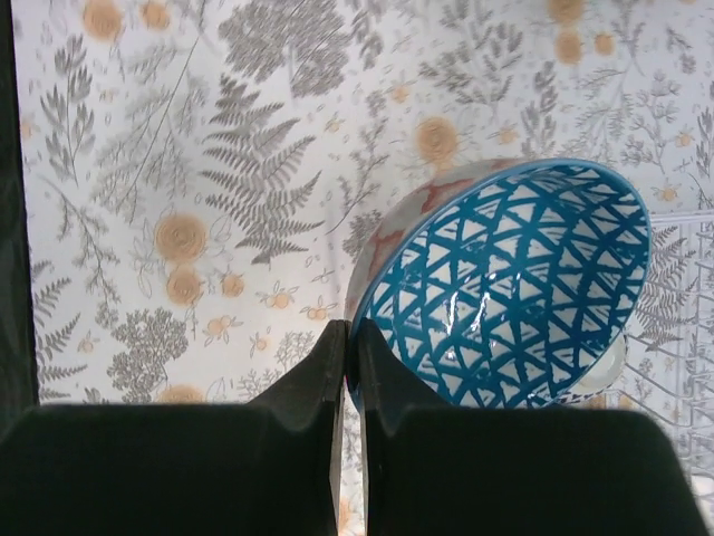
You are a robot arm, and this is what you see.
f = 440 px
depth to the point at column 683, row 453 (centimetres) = 49.2
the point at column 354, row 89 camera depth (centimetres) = 37.7
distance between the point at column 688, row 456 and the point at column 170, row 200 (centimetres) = 61.0
